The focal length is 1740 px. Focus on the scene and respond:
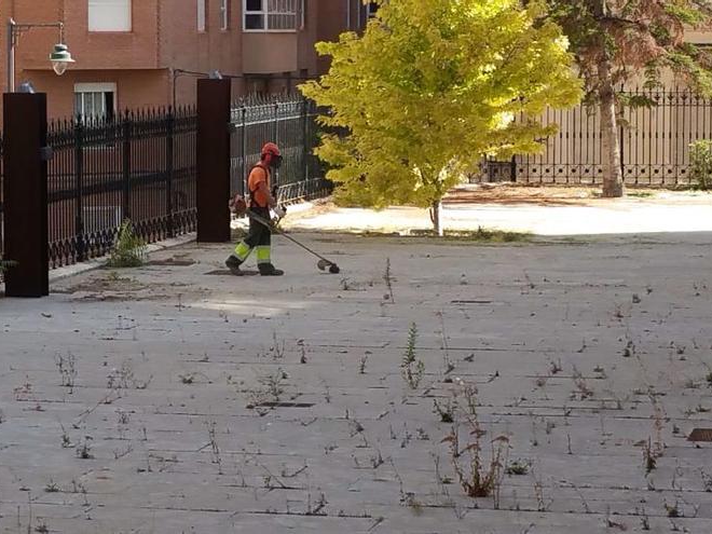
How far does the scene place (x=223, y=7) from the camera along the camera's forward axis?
4327cm

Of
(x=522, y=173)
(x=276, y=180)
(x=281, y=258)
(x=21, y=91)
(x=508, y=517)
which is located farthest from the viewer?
(x=522, y=173)

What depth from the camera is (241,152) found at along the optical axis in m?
26.0

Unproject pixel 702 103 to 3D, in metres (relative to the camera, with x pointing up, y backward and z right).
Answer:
(3.64, -38.71, 7.70)

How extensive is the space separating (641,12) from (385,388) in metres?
22.3

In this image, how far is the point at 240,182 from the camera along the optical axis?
2613 centimetres

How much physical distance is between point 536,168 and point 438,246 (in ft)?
50.4

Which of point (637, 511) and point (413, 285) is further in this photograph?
point (413, 285)

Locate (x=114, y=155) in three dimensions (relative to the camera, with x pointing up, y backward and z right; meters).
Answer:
(1.36, -21.27, -2.96)

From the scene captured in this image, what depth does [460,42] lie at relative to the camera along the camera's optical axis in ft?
77.7

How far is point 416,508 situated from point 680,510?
1.22 m

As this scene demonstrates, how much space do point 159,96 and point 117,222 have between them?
62.2 ft

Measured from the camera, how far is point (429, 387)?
11.5 metres

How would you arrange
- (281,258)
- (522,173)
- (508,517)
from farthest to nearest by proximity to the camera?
(522,173) → (281,258) → (508,517)

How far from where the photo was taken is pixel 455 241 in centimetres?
2413

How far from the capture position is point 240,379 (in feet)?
39.1

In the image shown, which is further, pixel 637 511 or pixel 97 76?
pixel 97 76

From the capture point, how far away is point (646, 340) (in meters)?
13.7

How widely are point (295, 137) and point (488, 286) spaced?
12541 millimetres

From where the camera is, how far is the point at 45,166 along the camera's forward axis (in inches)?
681

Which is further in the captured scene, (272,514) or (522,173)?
(522,173)

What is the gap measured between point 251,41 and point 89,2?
6368 millimetres

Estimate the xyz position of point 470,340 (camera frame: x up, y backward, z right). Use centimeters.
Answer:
(-58, -1379, 91)
